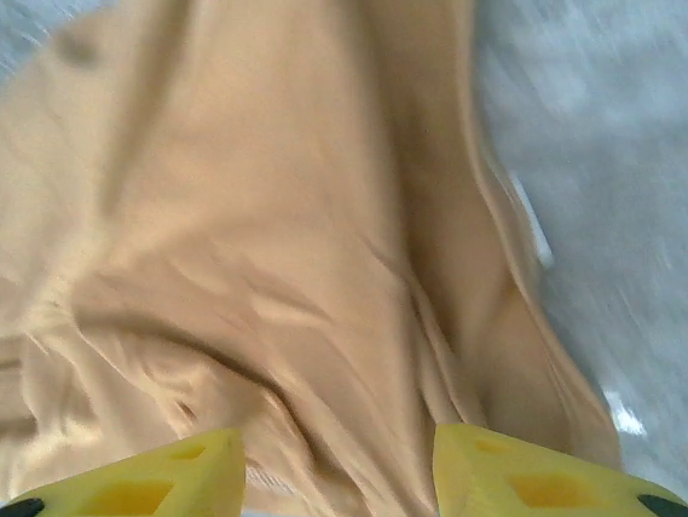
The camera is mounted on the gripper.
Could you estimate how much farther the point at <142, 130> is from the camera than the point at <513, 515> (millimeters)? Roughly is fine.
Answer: 108 millimetres.
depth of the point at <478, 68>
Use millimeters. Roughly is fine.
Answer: 140 millimetres.
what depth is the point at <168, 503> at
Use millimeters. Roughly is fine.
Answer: 63 millimetres.
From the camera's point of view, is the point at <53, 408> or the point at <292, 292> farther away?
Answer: The point at <53, 408>.
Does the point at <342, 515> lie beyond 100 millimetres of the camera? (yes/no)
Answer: Yes.
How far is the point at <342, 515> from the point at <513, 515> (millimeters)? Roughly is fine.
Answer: 116 millimetres.
